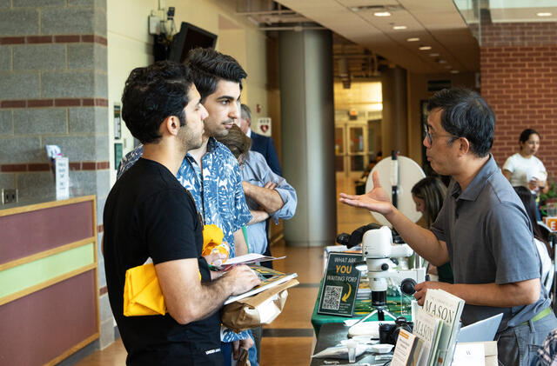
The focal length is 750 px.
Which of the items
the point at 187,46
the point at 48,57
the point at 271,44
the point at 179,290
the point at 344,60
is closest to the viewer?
the point at 179,290

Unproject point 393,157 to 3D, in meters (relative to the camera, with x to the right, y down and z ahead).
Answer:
(0.87, -0.19, 5.61)

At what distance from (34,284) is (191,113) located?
11.0 feet

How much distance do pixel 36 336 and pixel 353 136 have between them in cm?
2996

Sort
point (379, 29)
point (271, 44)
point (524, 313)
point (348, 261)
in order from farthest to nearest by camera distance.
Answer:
point (271, 44), point (379, 29), point (348, 261), point (524, 313)

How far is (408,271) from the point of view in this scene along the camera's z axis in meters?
3.61

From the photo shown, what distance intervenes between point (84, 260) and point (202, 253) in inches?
152

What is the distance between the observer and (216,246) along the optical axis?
2.20 m

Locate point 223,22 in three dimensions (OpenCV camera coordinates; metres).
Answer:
(-0.76, -2.22, 10.30)

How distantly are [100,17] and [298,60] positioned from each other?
6195 millimetres

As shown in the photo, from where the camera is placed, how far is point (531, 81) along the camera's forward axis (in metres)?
11.1

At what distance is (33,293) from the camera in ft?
16.3

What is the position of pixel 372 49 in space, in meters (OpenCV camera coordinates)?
(1.67, -2.40, 13.35)

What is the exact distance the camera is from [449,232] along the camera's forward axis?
2689mm

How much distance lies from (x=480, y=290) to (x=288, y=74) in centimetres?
981

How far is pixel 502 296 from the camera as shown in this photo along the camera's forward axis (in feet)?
7.39

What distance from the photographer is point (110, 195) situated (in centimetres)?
203

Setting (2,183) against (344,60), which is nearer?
(2,183)

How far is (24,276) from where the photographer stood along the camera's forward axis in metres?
4.84

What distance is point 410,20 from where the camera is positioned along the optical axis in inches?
391

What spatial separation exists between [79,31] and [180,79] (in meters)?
4.12

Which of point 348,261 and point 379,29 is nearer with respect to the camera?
point 348,261

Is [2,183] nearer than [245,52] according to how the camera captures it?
Yes
